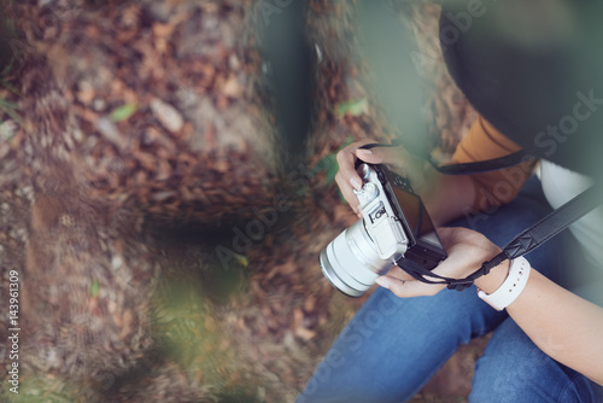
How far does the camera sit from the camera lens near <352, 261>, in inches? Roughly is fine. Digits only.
26
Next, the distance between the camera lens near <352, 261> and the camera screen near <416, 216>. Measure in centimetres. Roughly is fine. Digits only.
8
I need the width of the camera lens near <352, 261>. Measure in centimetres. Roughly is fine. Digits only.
7
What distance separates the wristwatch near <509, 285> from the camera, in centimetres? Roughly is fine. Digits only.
63
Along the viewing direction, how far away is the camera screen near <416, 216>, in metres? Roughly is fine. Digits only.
0.64
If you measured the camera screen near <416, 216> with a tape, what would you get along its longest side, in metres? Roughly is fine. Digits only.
0.07
